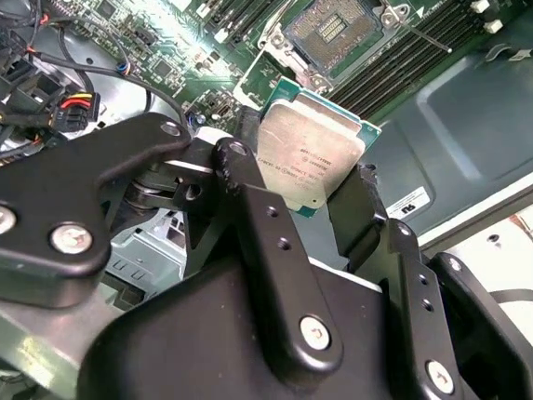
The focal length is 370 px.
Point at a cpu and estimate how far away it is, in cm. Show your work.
Pixel: (311, 153)
Opposite edges: (258, 125), (347, 175)
Apparent size = sqrt((347 - 258)**2 + (175 - 125)**2) = 102 px
Real size ~ 4.3 cm
Distance = focal length * real size / apparent size = 370 * 4.3 / 102 = 15.6 cm
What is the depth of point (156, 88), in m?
0.32
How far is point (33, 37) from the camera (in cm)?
27.4
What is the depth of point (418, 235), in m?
0.21
